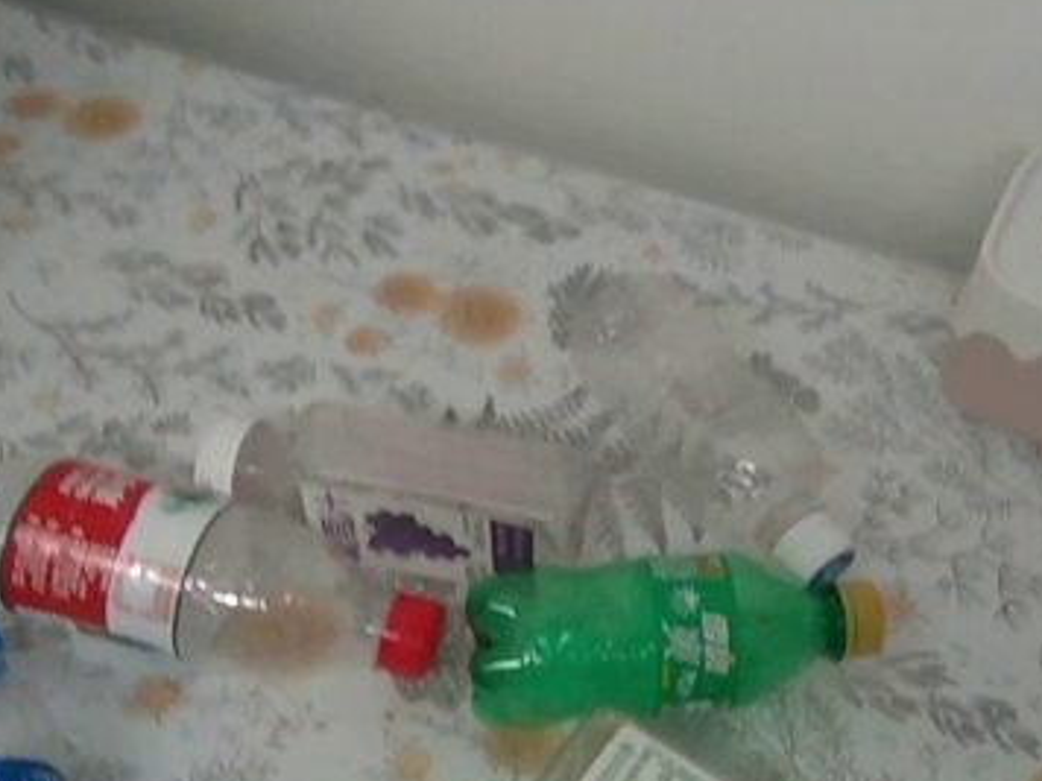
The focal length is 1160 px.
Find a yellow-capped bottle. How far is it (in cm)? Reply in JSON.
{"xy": [657, 630], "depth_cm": 41.8}
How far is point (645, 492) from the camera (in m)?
0.526
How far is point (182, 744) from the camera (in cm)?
43.3
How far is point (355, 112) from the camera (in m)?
0.672
